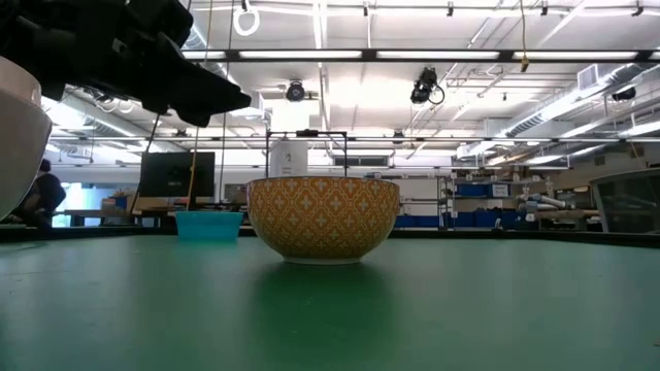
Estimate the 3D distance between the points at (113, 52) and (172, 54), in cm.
4.7
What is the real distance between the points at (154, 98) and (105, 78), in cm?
4.7
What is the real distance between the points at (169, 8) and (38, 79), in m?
0.149
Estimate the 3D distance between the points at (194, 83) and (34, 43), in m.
0.164
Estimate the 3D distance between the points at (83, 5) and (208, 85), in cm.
15.3
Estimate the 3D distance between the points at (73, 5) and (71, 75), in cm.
6.6
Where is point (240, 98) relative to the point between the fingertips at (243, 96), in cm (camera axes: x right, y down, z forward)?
-0.7, -0.2, 1.5
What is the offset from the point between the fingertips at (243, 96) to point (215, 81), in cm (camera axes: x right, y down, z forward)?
-2.1, -0.7, -2.2
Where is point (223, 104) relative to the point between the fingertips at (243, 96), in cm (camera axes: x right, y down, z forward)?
-2.6, 0.4, 1.8
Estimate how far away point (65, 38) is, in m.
0.319
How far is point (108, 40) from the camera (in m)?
0.247
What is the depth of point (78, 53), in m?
0.245
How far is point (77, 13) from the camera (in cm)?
33.1
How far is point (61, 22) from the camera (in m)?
0.341
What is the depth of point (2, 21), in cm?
32.2
